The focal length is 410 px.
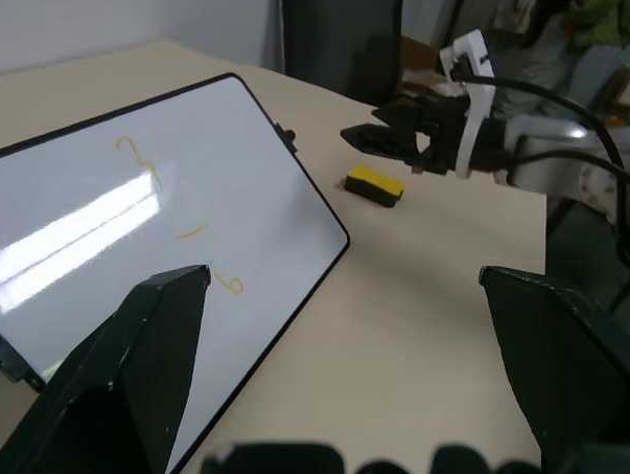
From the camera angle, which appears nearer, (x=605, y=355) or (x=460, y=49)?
(x=605, y=355)

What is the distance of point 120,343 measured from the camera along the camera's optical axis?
6.3 centimetres

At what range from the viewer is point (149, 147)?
28.1cm

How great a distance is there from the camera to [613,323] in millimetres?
68

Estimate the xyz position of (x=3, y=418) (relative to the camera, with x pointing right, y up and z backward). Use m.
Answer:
(-0.180, -0.105, -0.233)

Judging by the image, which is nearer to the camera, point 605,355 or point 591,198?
point 605,355

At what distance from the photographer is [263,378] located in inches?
11.00

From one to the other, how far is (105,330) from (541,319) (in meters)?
0.078

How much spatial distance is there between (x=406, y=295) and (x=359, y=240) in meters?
0.077

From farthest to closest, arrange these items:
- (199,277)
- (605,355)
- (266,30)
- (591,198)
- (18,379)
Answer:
(266,30) > (591,198) > (18,379) > (199,277) > (605,355)

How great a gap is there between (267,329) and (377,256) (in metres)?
0.141

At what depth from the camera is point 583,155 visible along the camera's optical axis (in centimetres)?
28.8

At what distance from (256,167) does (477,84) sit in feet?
0.599

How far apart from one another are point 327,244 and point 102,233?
0.190 metres

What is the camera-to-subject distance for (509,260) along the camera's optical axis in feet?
1.372

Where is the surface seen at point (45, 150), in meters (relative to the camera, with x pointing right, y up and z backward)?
(-0.154, 0.050, -0.232)

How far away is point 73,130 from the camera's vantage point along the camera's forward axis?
0.812ft

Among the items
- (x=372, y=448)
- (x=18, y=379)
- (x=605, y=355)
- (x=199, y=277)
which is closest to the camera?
(x=605, y=355)

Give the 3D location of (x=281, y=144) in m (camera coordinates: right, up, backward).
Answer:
(-0.030, 0.083, -0.372)

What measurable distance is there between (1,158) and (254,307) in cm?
17.4

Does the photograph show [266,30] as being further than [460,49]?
Yes

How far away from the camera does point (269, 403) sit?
0.266m

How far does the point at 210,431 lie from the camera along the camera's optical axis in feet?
0.812
